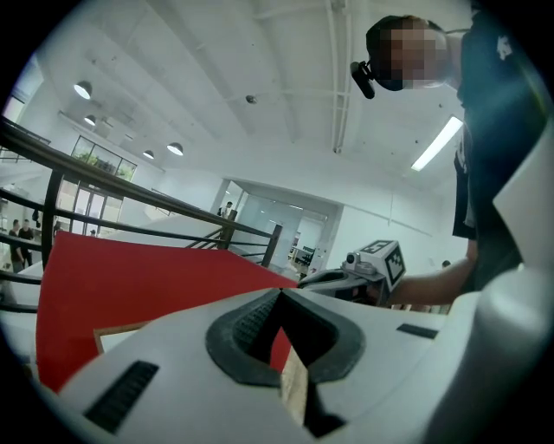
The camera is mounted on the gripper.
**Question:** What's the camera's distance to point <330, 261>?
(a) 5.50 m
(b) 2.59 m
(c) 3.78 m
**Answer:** (b) 2.59 m

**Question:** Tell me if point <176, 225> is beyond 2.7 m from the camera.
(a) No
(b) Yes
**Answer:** (a) No

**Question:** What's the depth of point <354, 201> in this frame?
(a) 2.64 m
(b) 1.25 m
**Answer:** (a) 2.64 m

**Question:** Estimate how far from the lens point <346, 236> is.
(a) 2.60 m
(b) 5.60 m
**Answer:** (a) 2.60 m

